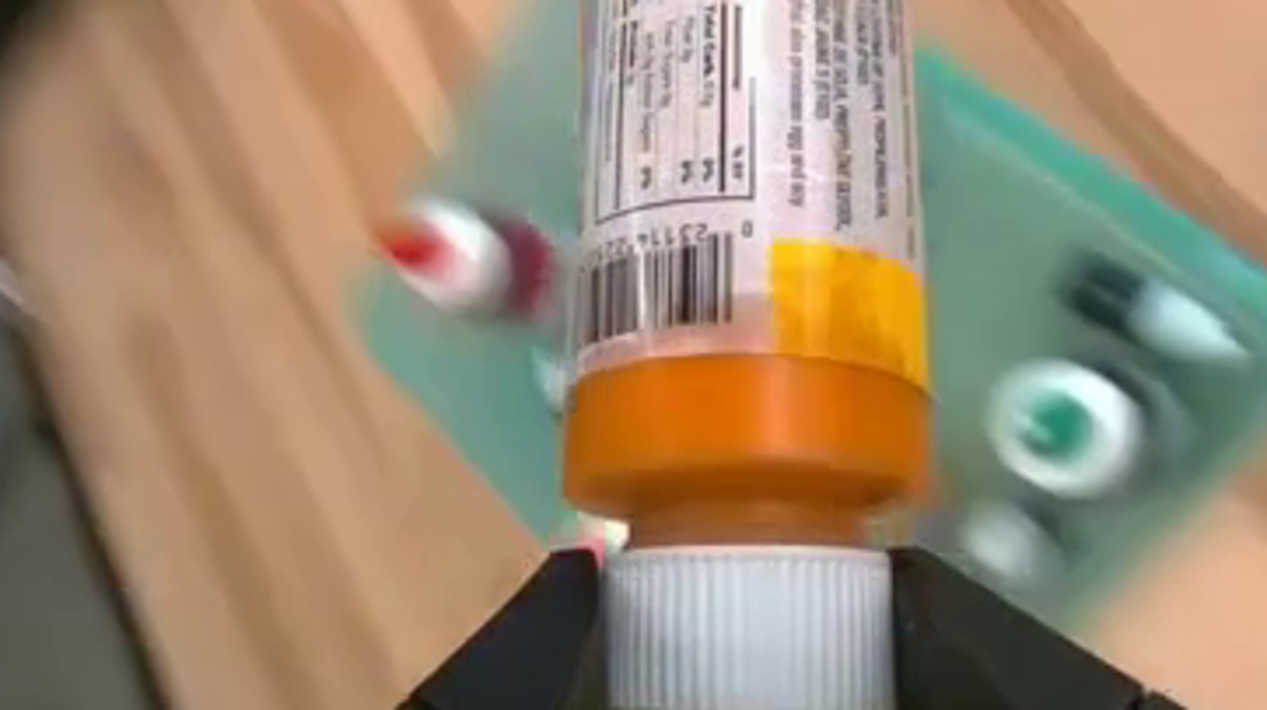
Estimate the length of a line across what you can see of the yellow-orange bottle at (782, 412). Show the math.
Physical span ~ 3.2 cm
Edge pixels: (568, 412), (925, 412)
Apparent span = 925 - 568 = 357 px
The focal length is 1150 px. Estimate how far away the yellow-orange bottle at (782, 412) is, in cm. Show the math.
Distance from the camera = focal length * physical span / apparent span = 1150 * 3.2 / 357 = 10.3 cm
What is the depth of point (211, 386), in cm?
54.4
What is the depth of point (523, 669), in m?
0.079
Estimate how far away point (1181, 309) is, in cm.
31.3
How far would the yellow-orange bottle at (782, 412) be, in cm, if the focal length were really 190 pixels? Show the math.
Distance from the camera = focal length * physical span / apparent span = 190 * 3.2 / 357 = 1.7 cm
